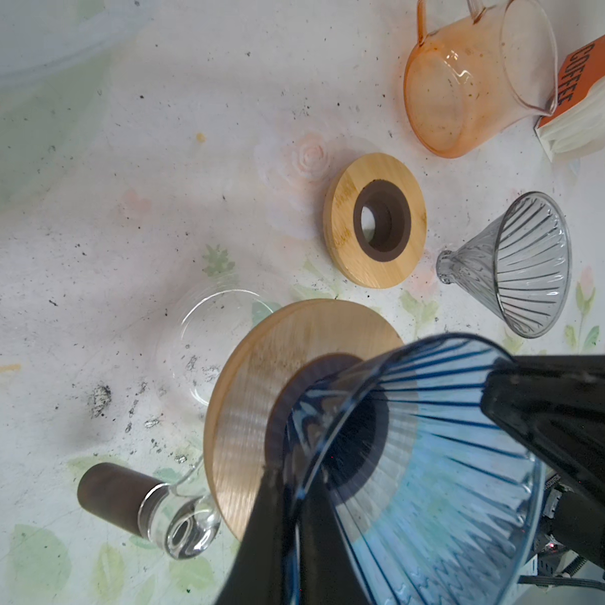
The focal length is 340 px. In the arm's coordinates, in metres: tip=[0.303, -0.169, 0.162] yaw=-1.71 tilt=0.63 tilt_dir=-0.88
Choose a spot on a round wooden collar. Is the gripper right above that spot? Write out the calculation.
Round wooden collar: pixel (310, 330)
Spot straight below the gripper: (246, 435)
Offset right in the image ≈ 0.028 m
Offset up in the image ≈ 0.035 m
Image right, in the arm's axes = (cos(yaw), sin(yaw)) = (cos(-1.71), sin(-1.71)) = (-0.139, -0.990)
Image up, in the arm's axes = (-sin(yaw), cos(yaw)) = (0.990, -0.139)
Move = offset right × image right + offset up × image up = 0.028 × (-0.139, -0.990) + 0.035 × (0.990, -0.139) = (0.031, -0.033) m
Goal = tip + move = (0.303, -0.169) + (0.031, -0.033) = (0.334, -0.202) m
Length of the move = √(0.031² + (-0.033)²) = 0.045 m
Lined up (within 0.02 m)? 0.045 ≥ 0.02, so no
